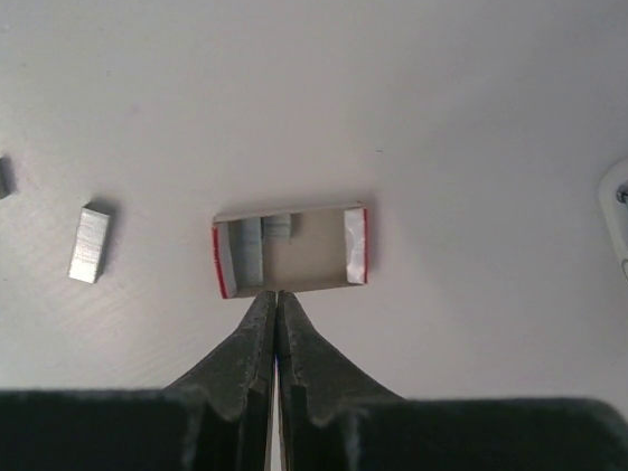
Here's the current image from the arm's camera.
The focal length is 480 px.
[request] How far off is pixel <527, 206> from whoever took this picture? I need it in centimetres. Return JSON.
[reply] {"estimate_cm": 23.2}
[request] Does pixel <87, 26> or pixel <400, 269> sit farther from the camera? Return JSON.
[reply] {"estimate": "pixel <400, 269>"}
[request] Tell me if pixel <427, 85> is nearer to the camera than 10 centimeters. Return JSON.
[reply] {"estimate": false}
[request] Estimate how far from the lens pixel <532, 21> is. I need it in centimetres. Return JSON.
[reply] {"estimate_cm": 20.4}
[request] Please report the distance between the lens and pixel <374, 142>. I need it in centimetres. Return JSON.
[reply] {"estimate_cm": 21.2}
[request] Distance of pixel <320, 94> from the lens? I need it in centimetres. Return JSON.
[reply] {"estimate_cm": 20.3}
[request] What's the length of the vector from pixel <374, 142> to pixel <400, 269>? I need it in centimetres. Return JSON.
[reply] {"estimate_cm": 6.2}
